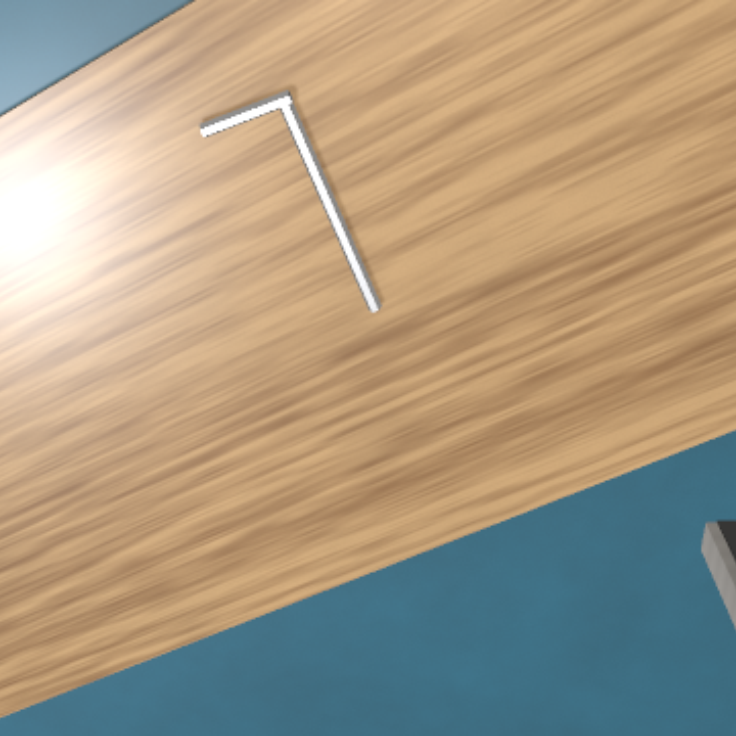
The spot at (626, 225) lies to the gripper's right.
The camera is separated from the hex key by 36 cm.
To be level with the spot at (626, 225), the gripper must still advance 24 cm.
